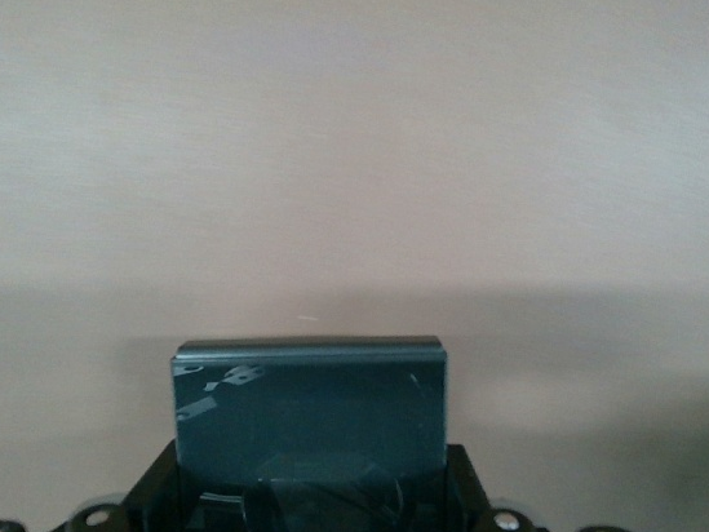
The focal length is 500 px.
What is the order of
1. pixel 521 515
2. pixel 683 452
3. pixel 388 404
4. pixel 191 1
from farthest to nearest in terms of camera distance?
pixel 683 452 → pixel 191 1 → pixel 388 404 → pixel 521 515

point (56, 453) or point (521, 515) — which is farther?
point (56, 453)

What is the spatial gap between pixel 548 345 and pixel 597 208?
0.05m

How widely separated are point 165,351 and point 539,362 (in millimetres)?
134

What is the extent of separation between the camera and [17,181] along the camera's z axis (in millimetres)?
167

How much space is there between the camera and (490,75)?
0.565 feet

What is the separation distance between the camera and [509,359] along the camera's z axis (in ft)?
0.59

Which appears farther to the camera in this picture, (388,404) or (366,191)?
(366,191)

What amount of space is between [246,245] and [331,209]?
0.105 feet

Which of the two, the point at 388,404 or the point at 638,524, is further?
the point at 638,524

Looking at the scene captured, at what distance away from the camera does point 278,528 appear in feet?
0.44

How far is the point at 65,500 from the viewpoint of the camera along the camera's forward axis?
0.18 metres

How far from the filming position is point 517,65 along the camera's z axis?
0.17 meters

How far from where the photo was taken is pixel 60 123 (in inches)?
6.56

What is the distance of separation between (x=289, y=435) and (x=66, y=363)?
9.4 cm

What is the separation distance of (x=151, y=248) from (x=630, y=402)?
0.597 ft

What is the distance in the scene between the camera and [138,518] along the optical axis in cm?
11.4

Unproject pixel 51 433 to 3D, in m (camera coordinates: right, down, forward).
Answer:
(-0.108, 0.059, 0.174)

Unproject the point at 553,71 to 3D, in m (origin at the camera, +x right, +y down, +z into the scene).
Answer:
(0.069, -0.067, 0.173)

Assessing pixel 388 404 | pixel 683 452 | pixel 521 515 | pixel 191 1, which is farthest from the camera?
pixel 683 452

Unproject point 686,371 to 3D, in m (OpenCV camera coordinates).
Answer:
(0.124, 0.039, 0.184)

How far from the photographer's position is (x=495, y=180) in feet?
0.57

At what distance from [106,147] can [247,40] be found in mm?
59
